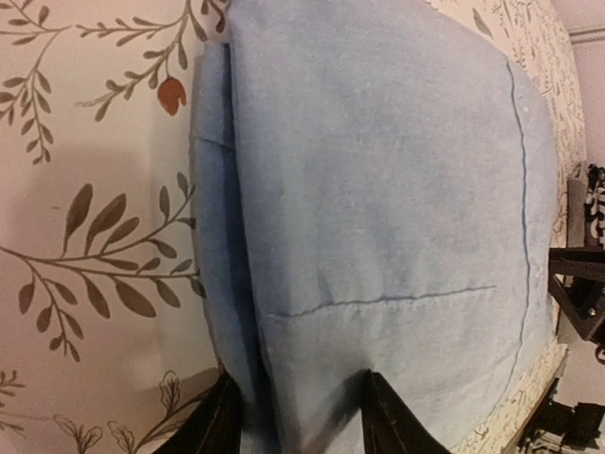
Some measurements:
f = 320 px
Q1. Which of the point at (440, 312) or the point at (141, 38) is the shorter distance from the camera?
A1. point at (141, 38)

Q2. At what distance from the camera does the point at (278, 206) appear? Give it in millimetres. Roughly is fine. Leave out the unit.
A2. 89

Q3. Tell me the distance from the viewpoint to the point at (531, 403). Give it in millimetres. Roughly is fine. Leave out the unit.
A3. 368

